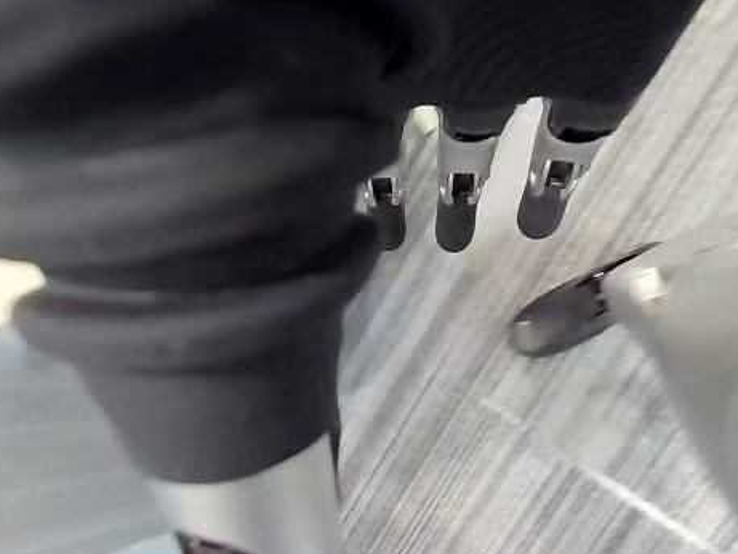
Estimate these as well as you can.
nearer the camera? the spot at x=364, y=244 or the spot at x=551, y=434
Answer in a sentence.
The spot at x=364, y=244 is the nearer one.
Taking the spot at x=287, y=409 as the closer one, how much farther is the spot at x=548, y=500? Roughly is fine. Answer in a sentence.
The spot at x=548, y=500 sits 483 mm further back.
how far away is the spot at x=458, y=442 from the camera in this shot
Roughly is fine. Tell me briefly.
596 mm from the camera.
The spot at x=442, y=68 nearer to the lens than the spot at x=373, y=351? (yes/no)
yes
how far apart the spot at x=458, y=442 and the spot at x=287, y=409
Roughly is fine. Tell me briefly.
About 574 mm.
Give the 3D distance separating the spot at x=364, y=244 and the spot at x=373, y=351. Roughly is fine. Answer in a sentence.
I get 588 mm.
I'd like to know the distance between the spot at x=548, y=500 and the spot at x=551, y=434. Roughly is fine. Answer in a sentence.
The distance is about 76 mm.
